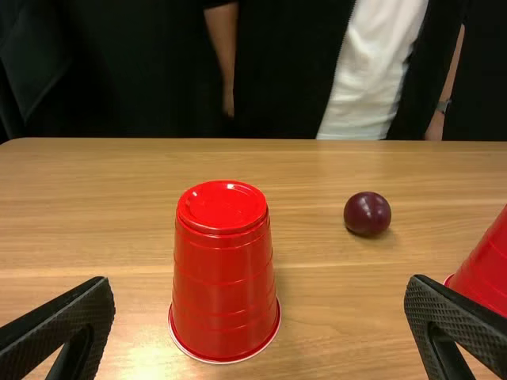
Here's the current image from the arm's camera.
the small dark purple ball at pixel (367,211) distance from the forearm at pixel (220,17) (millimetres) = 458
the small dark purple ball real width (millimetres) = 51
